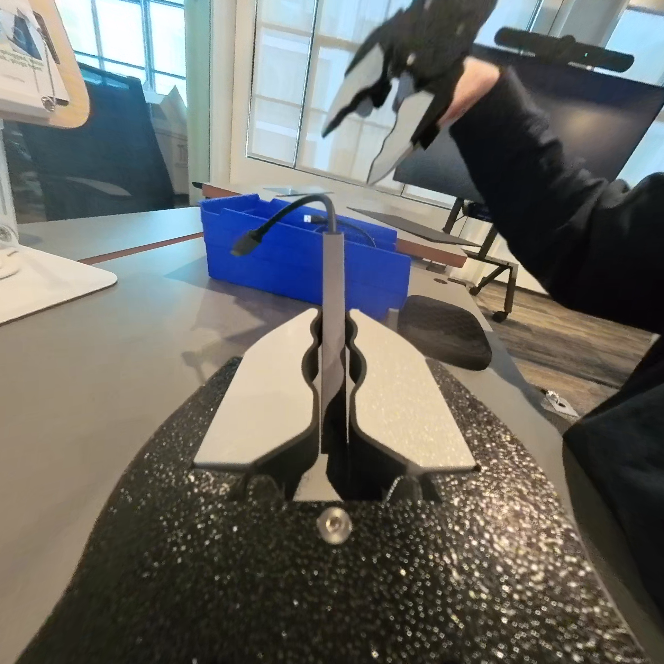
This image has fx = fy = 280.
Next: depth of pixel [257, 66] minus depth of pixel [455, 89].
319.5cm

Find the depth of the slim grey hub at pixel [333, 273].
12.2cm

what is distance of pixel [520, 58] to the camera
197.9cm

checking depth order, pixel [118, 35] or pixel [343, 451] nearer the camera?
pixel [343, 451]

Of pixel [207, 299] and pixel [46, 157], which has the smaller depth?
pixel [207, 299]

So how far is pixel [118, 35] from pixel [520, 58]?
467.8cm

